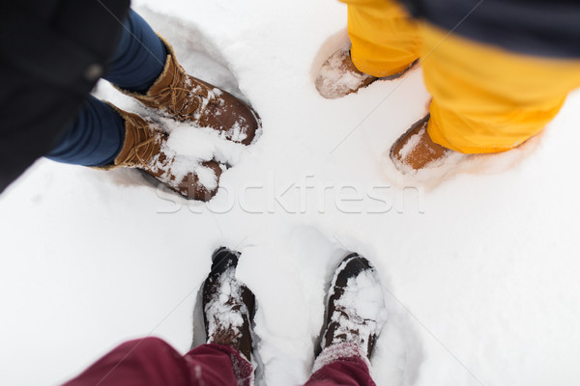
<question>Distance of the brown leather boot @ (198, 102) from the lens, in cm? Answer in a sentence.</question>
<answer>The brown leather boot @ (198, 102) appears at a camera distance of 75.4cm.</answer>
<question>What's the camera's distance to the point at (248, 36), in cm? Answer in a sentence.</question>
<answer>The point at (248, 36) appears at a camera distance of 80.5cm.</answer>
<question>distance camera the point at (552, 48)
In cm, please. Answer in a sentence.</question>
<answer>Measured from the camera, the point at (552, 48) is 34.4cm away.</answer>
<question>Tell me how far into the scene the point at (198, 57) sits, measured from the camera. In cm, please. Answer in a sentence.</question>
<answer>Looking through the camera, the point at (198, 57) is about 86.9cm away.</answer>
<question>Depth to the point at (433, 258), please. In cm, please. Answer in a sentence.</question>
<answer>In camera coordinates, the point at (433, 258) has a depth of 75.2cm.</answer>
